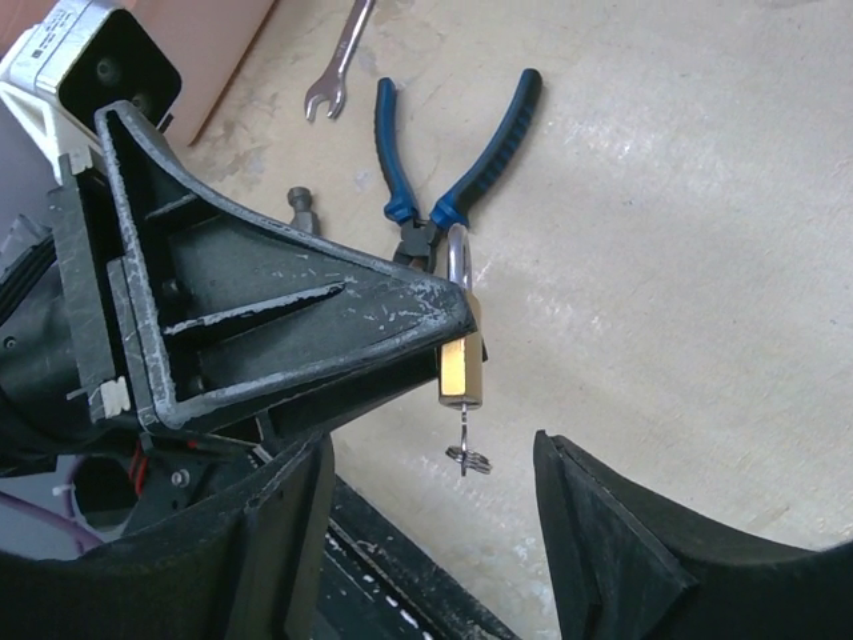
Input: In the photo, does the silver wrench appear to the left of the hand? Yes or no?
Output: Yes
Input: Is the silver wrench beyond where the jaws end up after a 8 inches advance along their pointing direction? Yes or no?
Output: Yes
